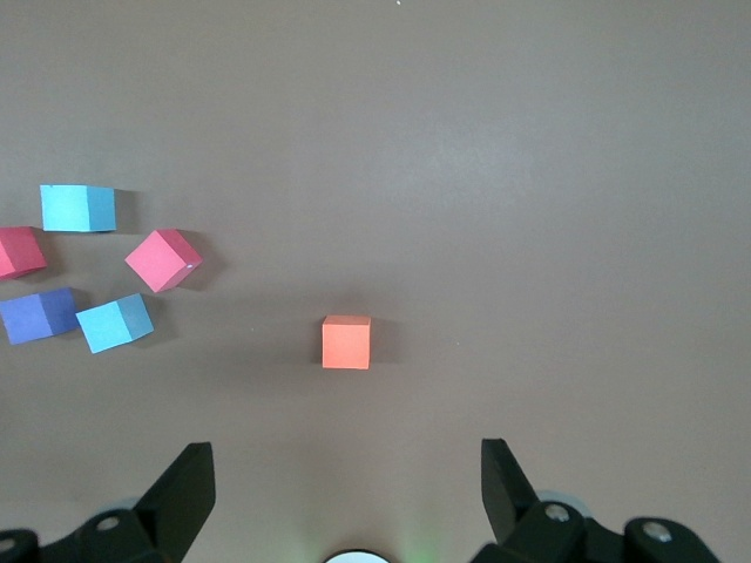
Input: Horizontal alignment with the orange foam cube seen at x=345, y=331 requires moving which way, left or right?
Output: left
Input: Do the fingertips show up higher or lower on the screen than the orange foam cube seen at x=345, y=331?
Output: lower
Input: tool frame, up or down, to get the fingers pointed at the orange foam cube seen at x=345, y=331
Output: down
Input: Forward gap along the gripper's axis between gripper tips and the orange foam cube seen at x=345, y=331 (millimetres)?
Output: 432 millimetres
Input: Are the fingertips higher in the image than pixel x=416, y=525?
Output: yes
